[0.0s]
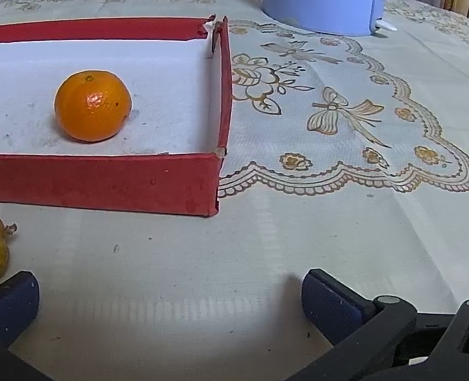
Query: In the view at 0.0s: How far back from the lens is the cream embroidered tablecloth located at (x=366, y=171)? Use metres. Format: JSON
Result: {"answer_m": 0.223}
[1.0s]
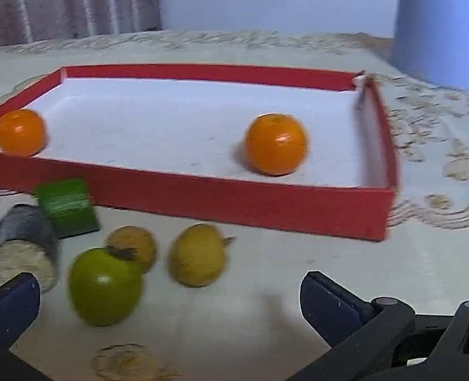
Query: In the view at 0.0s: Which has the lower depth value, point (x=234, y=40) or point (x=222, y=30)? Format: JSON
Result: {"answer": "point (x=222, y=30)"}
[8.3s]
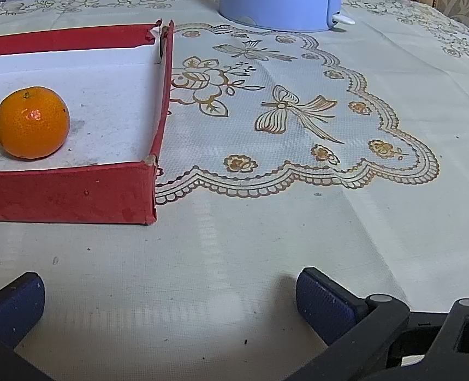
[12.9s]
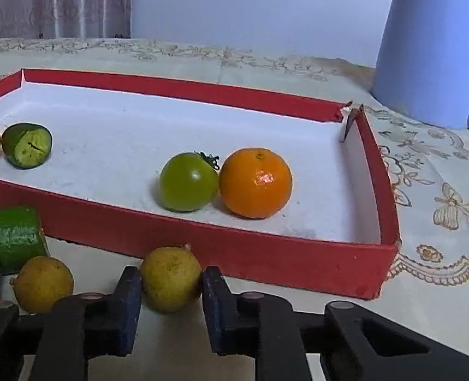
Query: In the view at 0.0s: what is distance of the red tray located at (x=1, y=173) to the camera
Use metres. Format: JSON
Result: {"answer_m": 0.158}
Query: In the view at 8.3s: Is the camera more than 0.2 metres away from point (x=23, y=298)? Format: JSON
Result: {"answer": false}
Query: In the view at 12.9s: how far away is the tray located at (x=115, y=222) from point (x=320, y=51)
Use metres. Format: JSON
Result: {"answer_m": 1.000}
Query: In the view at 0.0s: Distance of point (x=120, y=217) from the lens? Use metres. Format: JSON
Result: {"answer_m": 0.178}
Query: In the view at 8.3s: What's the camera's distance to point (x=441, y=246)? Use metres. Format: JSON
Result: {"answer_m": 0.182}
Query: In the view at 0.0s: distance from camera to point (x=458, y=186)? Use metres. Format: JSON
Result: {"answer_m": 0.221}
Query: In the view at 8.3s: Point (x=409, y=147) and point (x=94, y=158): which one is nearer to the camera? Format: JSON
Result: {"answer": "point (x=94, y=158)"}
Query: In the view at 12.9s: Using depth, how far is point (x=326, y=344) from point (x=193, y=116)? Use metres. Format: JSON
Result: {"answer_m": 0.272}
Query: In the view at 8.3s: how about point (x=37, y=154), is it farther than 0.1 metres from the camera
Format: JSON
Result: {"answer": true}
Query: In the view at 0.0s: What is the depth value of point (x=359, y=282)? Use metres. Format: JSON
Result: {"answer_m": 0.161}
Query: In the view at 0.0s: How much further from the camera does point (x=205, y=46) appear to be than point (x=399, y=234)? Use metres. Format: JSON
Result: {"answer_m": 0.121}
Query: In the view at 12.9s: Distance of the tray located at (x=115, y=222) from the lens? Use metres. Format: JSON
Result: {"answer_m": 0.181}
